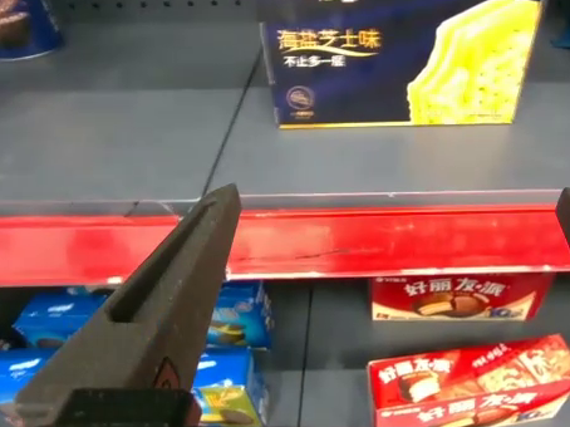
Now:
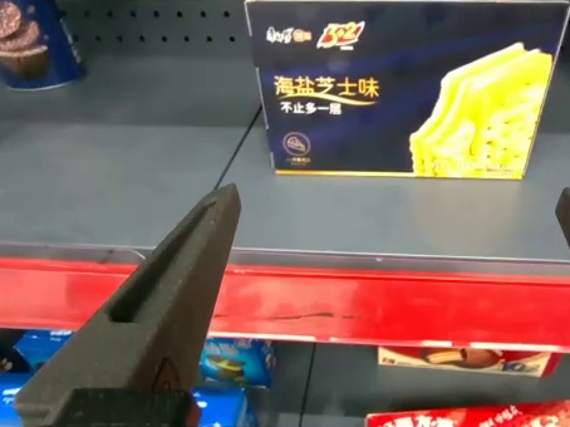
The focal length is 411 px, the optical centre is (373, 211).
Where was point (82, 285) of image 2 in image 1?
[106, 240]
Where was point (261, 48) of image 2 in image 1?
[264, 2]
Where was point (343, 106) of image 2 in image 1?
[345, 58]
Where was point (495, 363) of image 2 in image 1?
[482, 310]
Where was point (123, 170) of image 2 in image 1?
[128, 132]
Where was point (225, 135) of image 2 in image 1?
[223, 95]
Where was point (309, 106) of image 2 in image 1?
[312, 59]
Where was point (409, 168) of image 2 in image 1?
[407, 117]
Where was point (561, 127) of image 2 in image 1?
[544, 76]
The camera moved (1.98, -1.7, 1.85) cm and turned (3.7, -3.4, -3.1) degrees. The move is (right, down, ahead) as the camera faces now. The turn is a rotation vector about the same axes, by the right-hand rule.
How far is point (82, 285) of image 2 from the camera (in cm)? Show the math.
Match in image 1: (106, 240)
Lens distortion: small
With the camera's turn undone = (106, 240) rotated by (-3.7, 3.4, 3.1) degrees = (136, 252)
Parallax in x = 136 − 82 = 54 px
Pixels from centre = 136 − 373 = -237 px
Depth = (focal length × move right − pixels from centre × move ahead) ÷ parallax = (411 × 1.98 − (-237) × 1.85) ÷ 54 = (813.78 − (-438.45)) ÷ 54 = 1252.23 ÷ 54 = 23.2 cm
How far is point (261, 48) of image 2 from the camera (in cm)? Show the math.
Match in image 1: (264, 2)
Lens distortion: small
With the camera's turn undone = (264, 2) rotated by (-3.7, 3.4, 3.1) degrees = (303, 32)
Parallax in x = 303 − 261 = 42 px
Pixels from centre = 303 − 373 = -70 px
Depth = (focal length × move right − pixels from centre × move ahead) ÷ parallax = (411 × 1.98 − (-70) × 1.85) ÷ 42 = (813.78 − (-129.5)) ÷ 42 = 943.28 ÷ 42 = 22.5 cm
